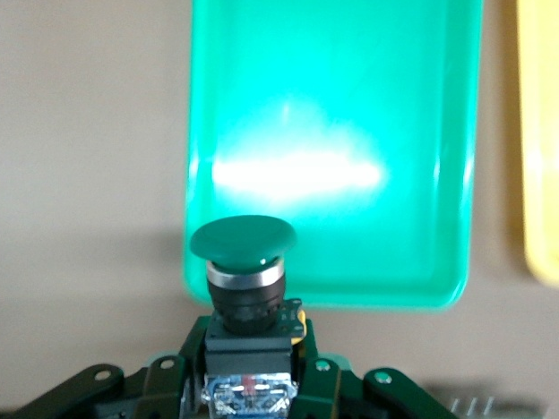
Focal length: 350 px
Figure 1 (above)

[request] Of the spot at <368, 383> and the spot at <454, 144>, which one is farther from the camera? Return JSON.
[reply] {"answer": "spot at <454, 144>"}
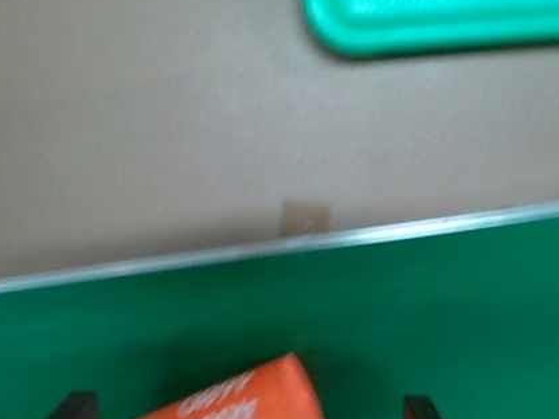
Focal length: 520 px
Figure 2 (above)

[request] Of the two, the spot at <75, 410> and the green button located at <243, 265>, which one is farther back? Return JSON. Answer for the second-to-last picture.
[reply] {"answer": "green button located at <243, 265>"}
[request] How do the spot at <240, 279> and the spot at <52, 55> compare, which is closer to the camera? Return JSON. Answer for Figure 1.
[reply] {"answer": "spot at <240, 279>"}
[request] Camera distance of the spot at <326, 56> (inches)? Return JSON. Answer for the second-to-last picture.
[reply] {"answer_in": 12.6}
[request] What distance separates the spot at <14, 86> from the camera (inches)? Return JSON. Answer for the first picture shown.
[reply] {"answer_in": 12.2}
